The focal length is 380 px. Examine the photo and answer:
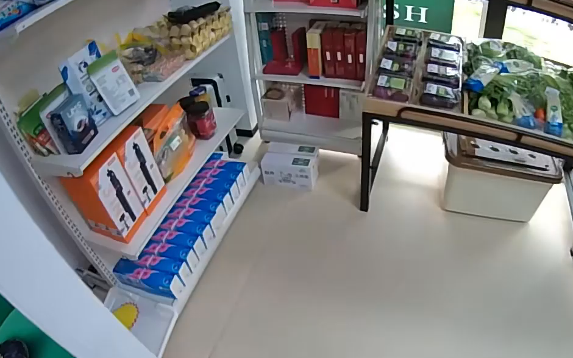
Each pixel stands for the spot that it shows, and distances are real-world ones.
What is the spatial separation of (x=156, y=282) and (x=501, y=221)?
1582 mm

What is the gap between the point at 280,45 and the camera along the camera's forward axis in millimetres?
2066

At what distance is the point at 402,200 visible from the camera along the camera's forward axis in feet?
6.008

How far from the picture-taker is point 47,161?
3.201 feet

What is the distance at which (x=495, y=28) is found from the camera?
1.512 m

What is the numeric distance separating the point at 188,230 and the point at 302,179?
660mm

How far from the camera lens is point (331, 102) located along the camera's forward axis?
210.2 cm

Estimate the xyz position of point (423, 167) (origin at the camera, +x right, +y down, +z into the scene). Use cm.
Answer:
(75.0, -7.5, 197.4)

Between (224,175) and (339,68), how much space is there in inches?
31.05

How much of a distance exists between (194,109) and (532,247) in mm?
1672

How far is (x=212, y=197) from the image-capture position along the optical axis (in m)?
1.646

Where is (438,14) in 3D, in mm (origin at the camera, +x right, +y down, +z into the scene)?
(818, -944, 1835)

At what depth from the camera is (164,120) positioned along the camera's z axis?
1.386m

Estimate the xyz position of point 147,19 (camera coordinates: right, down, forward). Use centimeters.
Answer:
(-57.6, -66.9, 138.5)

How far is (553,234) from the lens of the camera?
4.975ft

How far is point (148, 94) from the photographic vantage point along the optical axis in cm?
113.6

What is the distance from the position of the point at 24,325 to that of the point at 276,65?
5.916 ft

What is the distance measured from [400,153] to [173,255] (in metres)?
1.344
